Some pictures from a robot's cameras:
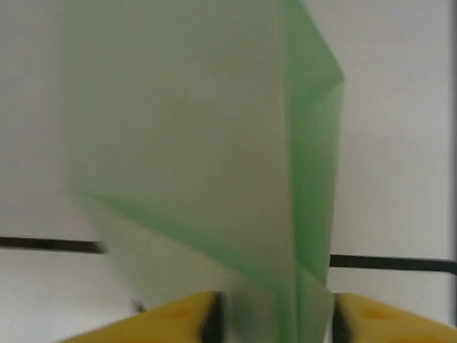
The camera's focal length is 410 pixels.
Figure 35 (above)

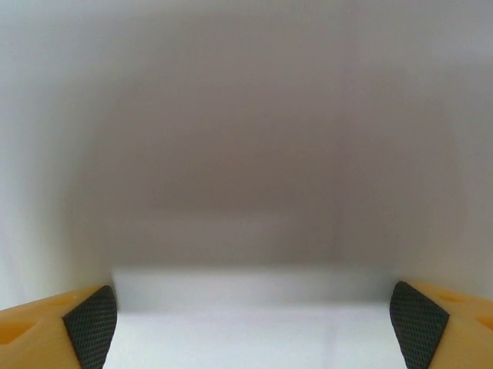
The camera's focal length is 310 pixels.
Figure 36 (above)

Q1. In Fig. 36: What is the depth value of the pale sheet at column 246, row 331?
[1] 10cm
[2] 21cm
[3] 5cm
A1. 1

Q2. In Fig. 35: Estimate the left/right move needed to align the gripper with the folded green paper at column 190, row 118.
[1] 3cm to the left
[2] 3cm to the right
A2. 1

